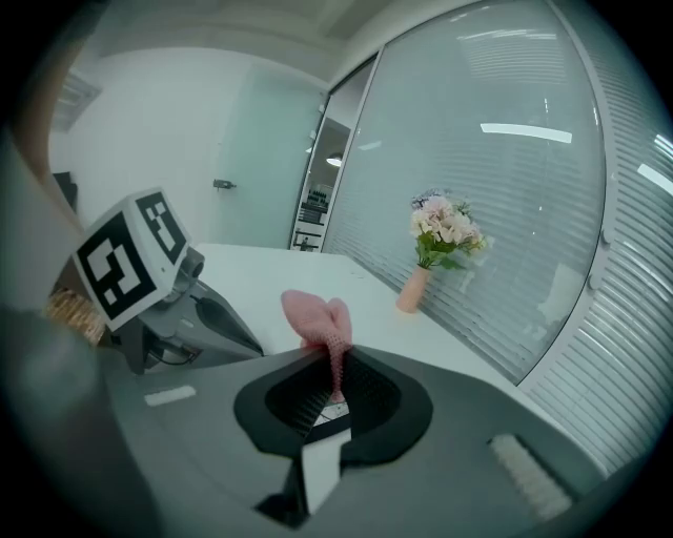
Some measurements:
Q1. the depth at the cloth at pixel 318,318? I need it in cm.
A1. 11.6

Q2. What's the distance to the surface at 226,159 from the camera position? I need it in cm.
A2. 119.3

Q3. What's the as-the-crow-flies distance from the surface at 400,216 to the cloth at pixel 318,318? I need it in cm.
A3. 53.6

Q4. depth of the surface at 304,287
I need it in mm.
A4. 382

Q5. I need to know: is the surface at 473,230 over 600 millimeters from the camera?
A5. no

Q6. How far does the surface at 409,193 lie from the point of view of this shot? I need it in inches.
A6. 20.0

